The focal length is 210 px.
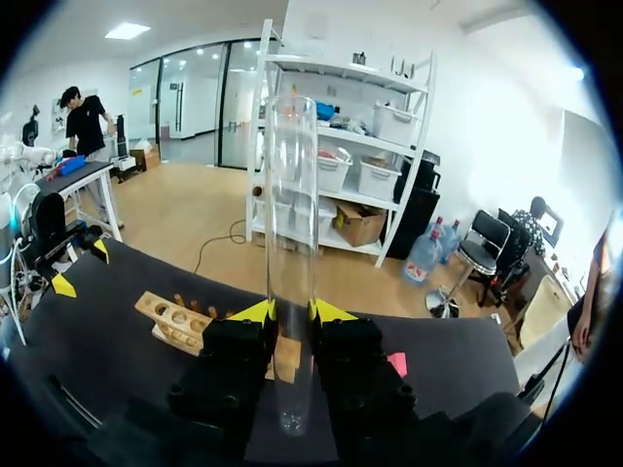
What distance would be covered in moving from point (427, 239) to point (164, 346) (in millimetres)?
1690

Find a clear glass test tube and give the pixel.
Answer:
(292, 225)

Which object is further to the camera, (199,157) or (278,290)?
(199,157)

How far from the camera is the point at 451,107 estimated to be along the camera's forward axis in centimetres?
124.4

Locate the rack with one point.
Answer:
(178, 321)

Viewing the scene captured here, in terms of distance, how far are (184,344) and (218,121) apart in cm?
355.9

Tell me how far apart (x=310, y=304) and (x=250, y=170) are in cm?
143.2

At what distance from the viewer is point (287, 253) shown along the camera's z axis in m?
0.092

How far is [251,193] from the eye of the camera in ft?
4.880

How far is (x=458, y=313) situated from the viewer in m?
1.194

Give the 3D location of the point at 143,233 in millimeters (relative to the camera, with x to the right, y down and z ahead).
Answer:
(-1544, 67, 1626)

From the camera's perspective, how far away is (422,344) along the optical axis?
0.989ft

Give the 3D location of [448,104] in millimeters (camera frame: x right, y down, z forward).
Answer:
(1351, -1103, 1242)

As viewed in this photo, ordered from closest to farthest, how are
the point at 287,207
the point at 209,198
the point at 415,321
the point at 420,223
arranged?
the point at 287,207 → the point at 415,321 → the point at 420,223 → the point at 209,198

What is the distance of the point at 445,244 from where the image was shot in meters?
1.637

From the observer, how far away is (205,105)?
9.986 feet

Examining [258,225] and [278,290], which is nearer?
[278,290]

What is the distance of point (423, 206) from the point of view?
4.850ft

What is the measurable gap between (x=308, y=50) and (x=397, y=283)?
2.074 metres
